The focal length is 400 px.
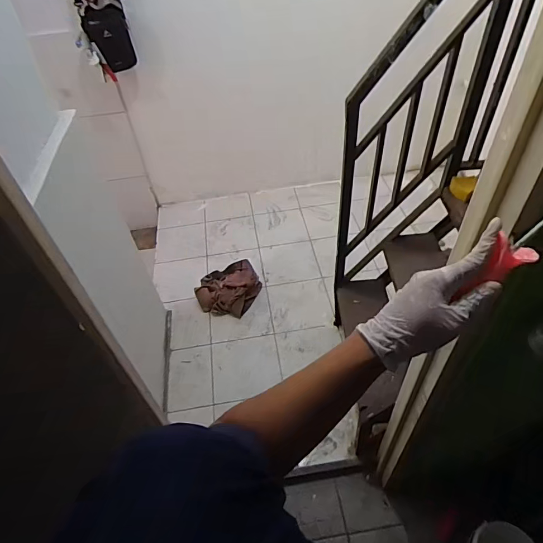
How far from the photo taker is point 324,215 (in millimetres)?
2255

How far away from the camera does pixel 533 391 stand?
1.155 meters

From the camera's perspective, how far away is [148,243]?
2.382 m

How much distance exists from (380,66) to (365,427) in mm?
1090

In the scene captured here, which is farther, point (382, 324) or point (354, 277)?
point (354, 277)

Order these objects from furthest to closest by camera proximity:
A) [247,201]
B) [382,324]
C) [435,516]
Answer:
[247,201], [435,516], [382,324]

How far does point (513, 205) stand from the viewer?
1.675 feet

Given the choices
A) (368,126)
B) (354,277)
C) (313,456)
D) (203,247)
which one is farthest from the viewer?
(203,247)

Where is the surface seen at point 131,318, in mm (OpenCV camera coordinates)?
(-551, 186, 1557)

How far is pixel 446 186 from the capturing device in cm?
125.1

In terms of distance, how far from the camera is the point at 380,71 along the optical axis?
40.48 inches

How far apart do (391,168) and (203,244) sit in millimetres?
1147

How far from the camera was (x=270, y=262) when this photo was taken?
2.066m

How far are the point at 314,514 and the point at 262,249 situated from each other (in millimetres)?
1240

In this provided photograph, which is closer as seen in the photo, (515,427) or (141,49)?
(515,427)

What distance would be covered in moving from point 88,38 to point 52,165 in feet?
3.194

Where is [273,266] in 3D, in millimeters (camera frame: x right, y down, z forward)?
(10, -25, 2055)

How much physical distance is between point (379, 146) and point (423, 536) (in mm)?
1224

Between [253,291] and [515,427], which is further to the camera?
[253,291]

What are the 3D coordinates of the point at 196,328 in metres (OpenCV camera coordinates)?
(-0.383, 0.294, 2.029)

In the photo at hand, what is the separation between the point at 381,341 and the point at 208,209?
6.568ft

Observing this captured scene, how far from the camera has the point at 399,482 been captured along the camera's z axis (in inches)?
52.77

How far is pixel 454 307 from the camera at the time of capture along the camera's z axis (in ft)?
1.302
